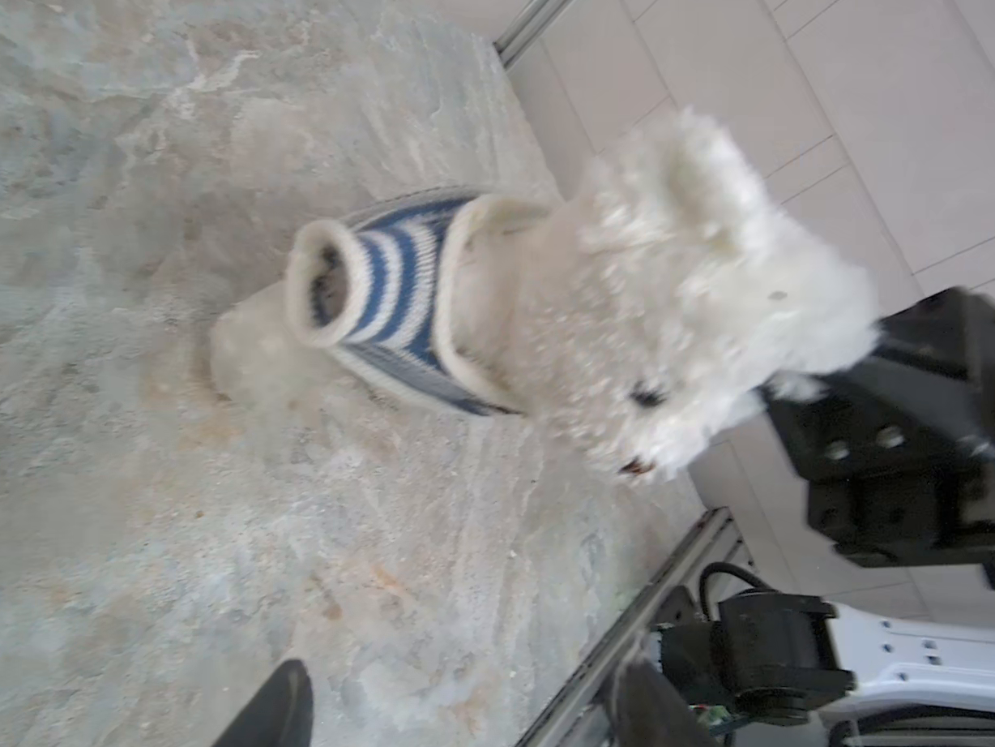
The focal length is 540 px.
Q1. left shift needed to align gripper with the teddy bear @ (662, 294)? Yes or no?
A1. No

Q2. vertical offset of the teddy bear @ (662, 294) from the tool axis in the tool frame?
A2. Up by 3.4 centimeters

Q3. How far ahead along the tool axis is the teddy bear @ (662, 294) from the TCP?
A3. 9.3 centimeters

